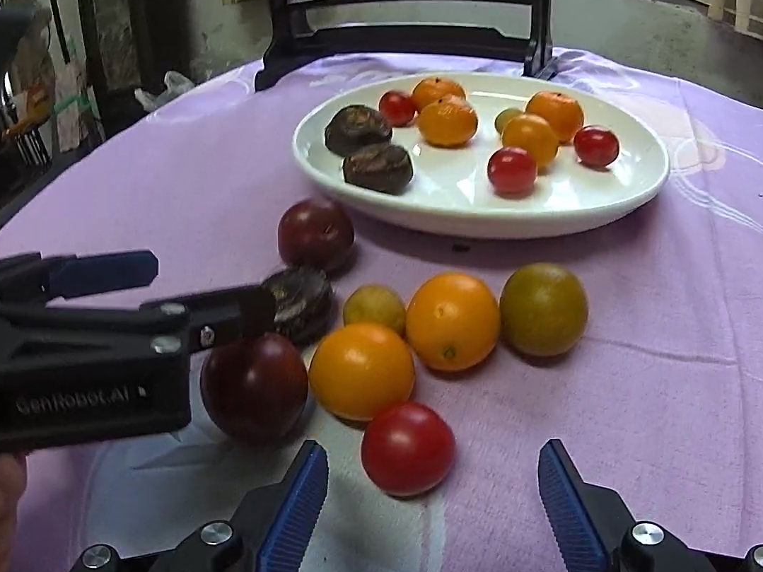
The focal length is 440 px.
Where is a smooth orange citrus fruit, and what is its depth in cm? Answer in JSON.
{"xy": [453, 311], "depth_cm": 15.9}
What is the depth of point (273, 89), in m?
0.447
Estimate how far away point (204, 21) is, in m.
1.105
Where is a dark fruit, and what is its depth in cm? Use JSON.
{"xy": [253, 381], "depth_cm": 13.6}
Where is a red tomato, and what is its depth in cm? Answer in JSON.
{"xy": [406, 445], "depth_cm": 13.0}
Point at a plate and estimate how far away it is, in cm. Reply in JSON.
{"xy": [559, 212], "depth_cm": 18.5}
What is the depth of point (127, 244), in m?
0.251
